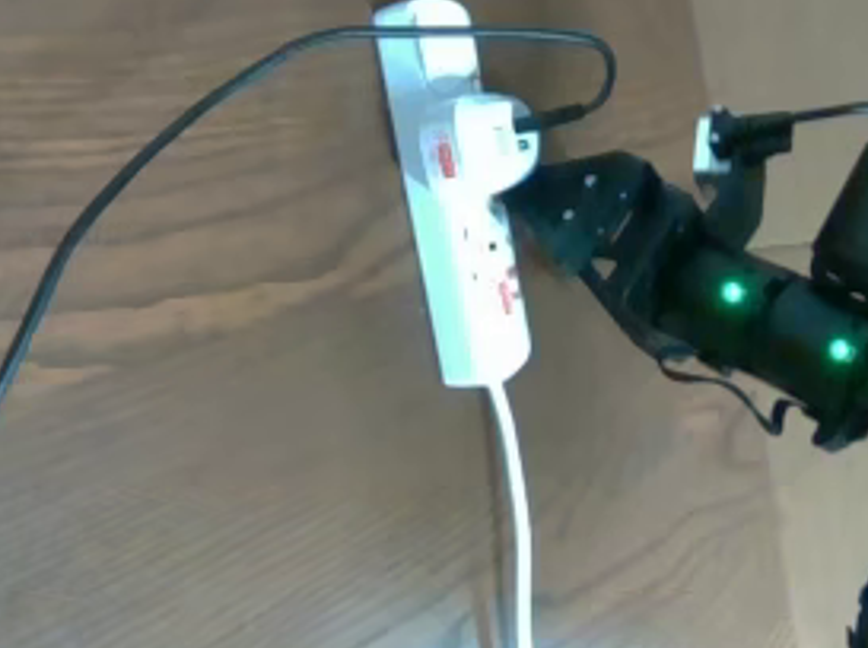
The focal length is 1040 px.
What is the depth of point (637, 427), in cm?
72.2
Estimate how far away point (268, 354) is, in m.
0.457
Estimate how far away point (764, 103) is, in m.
0.862
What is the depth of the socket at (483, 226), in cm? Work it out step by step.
True size ≈ 18.2 cm
Opposite edges: (447, 39), (512, 373)
Apparent size = sqrt((512 - 447)^2 + (373 - 39)^2) = 340 px
Depth = focal length * true size / apparent size = 1040 * 18.2 / 340 = 55.7 cm
